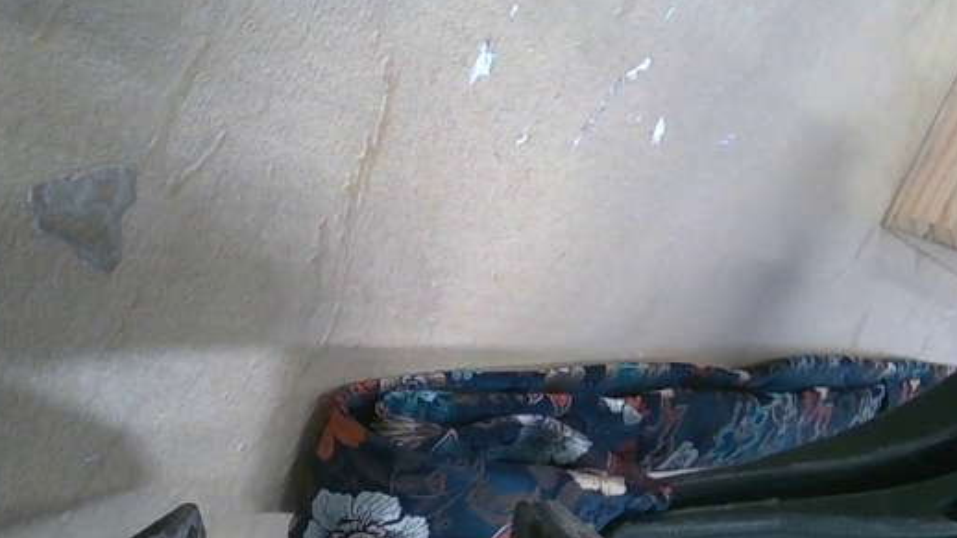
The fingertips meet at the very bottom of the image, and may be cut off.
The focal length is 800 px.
The camera is separated from the fabric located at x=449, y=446 by 17.7cm.
